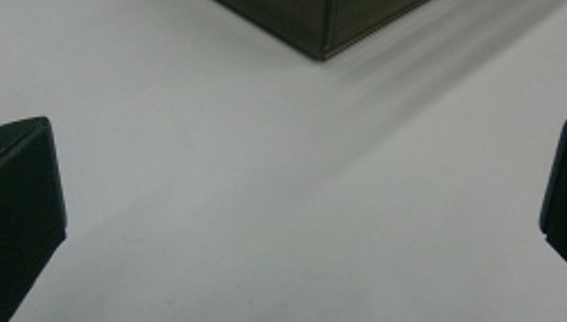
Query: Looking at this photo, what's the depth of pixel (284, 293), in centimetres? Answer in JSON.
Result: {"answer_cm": 13.4}
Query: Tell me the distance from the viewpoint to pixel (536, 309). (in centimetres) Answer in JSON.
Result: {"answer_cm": 13.4}
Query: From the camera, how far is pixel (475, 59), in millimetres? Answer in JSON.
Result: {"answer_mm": 215}
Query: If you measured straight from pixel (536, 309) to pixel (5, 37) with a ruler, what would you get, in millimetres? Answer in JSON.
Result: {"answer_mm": 230}
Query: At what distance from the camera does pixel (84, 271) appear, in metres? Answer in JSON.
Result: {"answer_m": 0.135}
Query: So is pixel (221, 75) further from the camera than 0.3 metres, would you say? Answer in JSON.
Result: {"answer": false}
